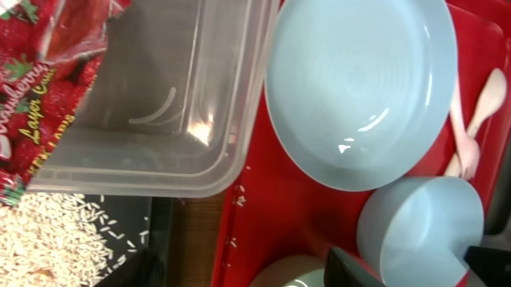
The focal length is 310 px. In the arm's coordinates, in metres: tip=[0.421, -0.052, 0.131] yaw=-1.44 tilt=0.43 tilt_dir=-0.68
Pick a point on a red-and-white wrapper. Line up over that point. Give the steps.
Red-and-white wrapper: pixel (28, 79)
Spot straight below the gripper: (183, 171)
Gap right in the image ~ -0.070 m
Gap up in the image ~ 0.058 m
Image right, in the arm's axes = (cos(yaw), sin(yaw)) = (cos(-1.44), sin(-1.44)) = (0.130, -0.991)
Image up, in the arm's axes = (-sin(yaw), cos(yaw)) = (0.991, 0.130)
Move = gap right * image right + gap up * image up = -0.070 * (0.130, -0.991) + 0.058 * (0.991, 0.130) = (0.048, 0.077) m
New position = tip + move = (0.421, -0.052) + (0.048, 0.077) = (0.469, 0.025) m
Distance to move = sqrt(0.048**2 + 0.077**2) = 0.091 m
Already lined up (within 0.02 m)? 0.091 >= 0.02, so no
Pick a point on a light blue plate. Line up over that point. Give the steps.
Light blue plate: pixel (357, 79)
Spot straight below the gripper: (183, 171)
Gap right in the image ~ 0.147 m
Gap up in the image ~ 0.071 m
Image right, in the arm's axes = (cos(yaw), sin(yaw)) = (cos(-1.44), sin(-1.44)) = (0.130, -0.991)
Image up, in the arm's axes = (-sin(yaw), cos(yaw)) = (0.991, 0.130)
Move = gap right * image right + gap up * image up = 0.147 * (0.130, -0.991) + 0.071 * (0.991, 0.130) = (0.089, -0.136) m
New position = tip + move = (0.421, -0.052) + (0.089, -0.136) = (0.510, -0.188) m
Distance to move = sqrt(0.089**2 + (-0.136)**2) = 0.163 m
Already lined up (within 0.02 m)? 0.163 >= 0.02, so no
